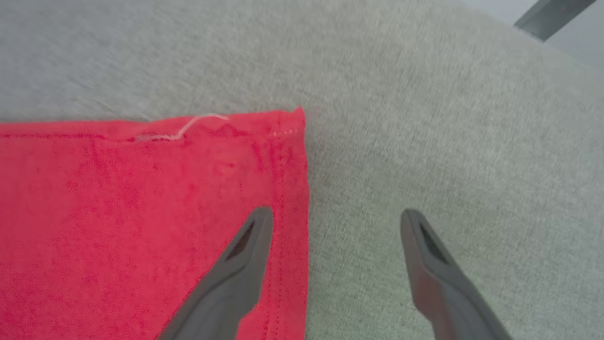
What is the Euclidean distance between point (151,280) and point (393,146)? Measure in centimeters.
13.6 cm.

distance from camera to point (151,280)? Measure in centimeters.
15.3 cm.

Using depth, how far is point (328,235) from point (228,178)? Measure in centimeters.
5.7 cm.

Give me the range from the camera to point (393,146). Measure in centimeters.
17.9 cm.

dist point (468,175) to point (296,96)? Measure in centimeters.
10.8 cm.

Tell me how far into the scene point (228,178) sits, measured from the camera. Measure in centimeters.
16.3 cm.

